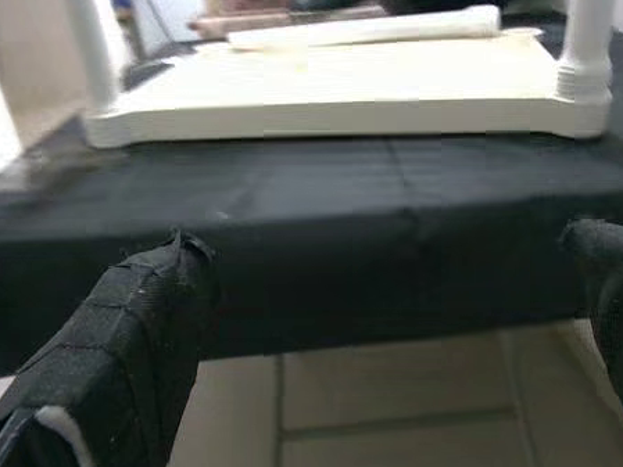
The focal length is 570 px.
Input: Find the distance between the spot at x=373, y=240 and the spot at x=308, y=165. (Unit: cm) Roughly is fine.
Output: 12 cm or so.
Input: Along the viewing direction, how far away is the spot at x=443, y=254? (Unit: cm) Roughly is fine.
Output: Close to 40 cm.
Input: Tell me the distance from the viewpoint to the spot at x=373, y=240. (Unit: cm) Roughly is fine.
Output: It's about 40 cm away.
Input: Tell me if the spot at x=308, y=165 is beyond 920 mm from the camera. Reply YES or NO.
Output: NO
